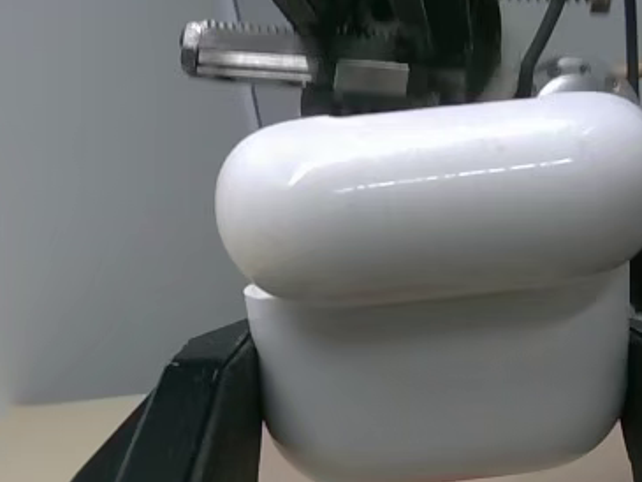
the point at 451,74–the point at 268,182 distance (cm): 10.6
Distance (the point at 379,204, the point at 407,87) (cm): 10.2
the point at 299,196 distance from the point at 250,430 (cm): 3.4
the point at 352,51 distance to camera (cm): 16.7
camera depth of the point at 268,182 (cm): 7.3
